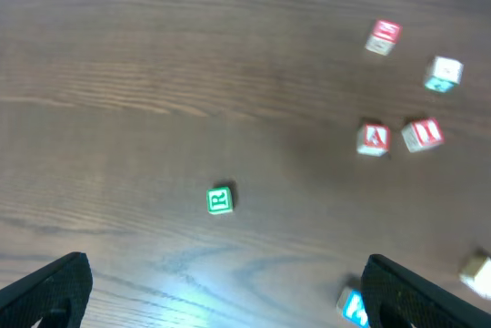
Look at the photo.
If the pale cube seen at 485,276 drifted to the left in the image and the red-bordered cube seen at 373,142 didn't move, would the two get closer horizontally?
Yes
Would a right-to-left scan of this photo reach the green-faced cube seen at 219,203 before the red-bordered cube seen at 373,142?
No
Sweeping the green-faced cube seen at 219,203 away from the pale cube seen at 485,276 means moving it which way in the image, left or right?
Left
